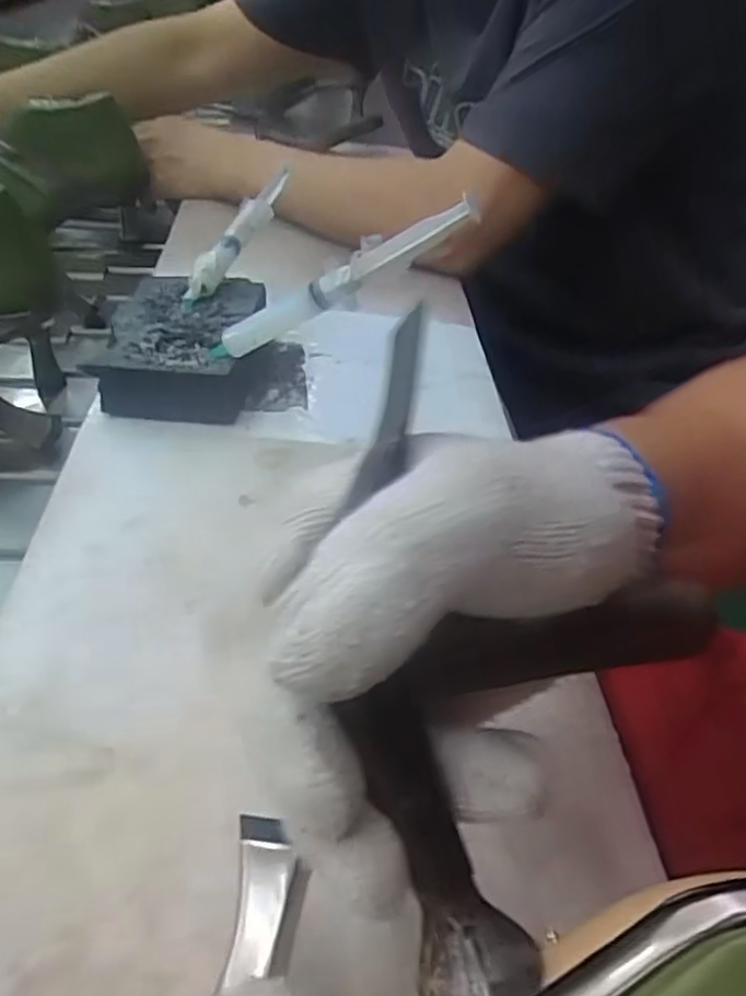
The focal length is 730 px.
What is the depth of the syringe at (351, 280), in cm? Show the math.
Endpoints: (208, 355), (474, 209)
Real size ≈ 15.6 cm
Apparent size = √((474 − 208)² + (355 − 209)²) = 303 px
Distance from the camera = focal length × real size ÷ apparent size = 730 × 15.6 ÷ 303 = 37.6 cm
